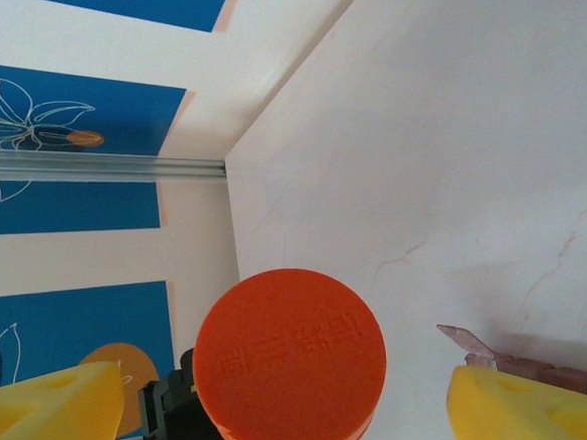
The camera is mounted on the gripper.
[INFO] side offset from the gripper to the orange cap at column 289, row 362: right 0.1 centimetres
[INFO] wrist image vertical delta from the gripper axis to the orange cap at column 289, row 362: up 0.4 centimetres
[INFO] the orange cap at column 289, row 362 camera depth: 9.4 centimetres
